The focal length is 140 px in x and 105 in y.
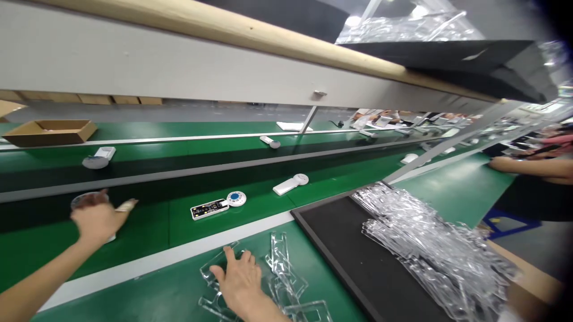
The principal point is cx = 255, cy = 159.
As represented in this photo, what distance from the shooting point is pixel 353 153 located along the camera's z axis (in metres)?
1.02

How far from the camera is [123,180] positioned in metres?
0.48

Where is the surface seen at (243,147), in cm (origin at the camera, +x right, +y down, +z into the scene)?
(-7.3, -9.4, 84.2)

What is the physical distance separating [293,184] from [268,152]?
373 millimetres

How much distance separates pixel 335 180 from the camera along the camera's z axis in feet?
2.34

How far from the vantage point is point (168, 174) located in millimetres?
529

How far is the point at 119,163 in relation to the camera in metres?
0.59

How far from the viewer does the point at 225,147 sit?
0.81m

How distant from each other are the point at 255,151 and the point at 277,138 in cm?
37.1

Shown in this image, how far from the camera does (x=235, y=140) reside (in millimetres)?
878

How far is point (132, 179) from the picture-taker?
0.49 meters

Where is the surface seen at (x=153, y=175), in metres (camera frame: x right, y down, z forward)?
(-0.377, 0.083, 0.514)

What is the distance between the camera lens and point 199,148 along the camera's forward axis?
77.9cm

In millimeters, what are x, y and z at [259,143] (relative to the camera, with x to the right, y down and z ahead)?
(23, -127, 889)
